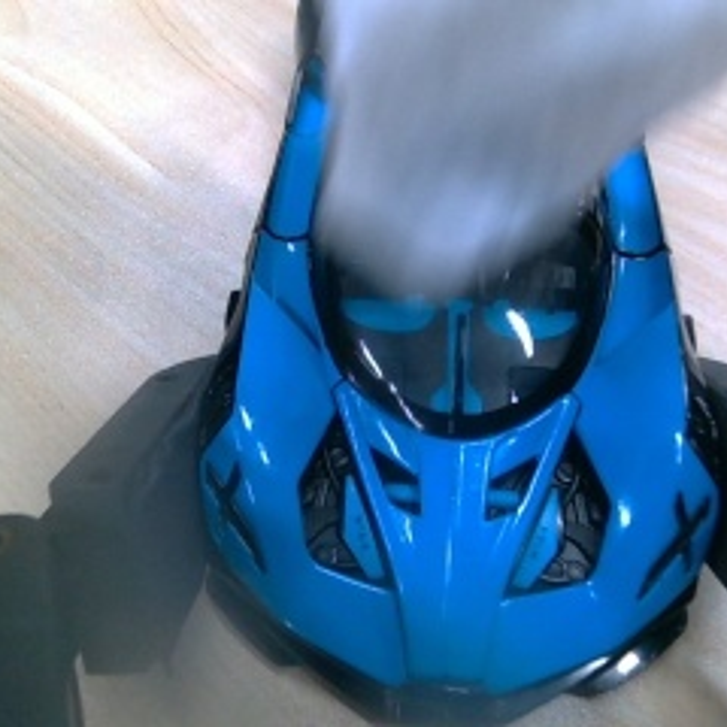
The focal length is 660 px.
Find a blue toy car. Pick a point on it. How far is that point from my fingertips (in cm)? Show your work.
Where the fingertips would meet: at (438, 400), depth: about 11.2 cm
Blue toy car: at (461, 492), depth: about 7.1 cm
Ahead = object depth - fingertip depth = 7.1 - 11.2 = -4.1 cm
Right of the fingertips: about -0.1 cm
Down from the fingertips: about 0.8 cm
Total distance = sqrt(ahead^2 + right^2 + down^2) = sqrt((-4.1)^2 + (-0.1)^2 + 0.8^2) = 4.2 cm
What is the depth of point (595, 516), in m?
0.072
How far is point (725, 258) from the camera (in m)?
0.127
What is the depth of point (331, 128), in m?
0.093
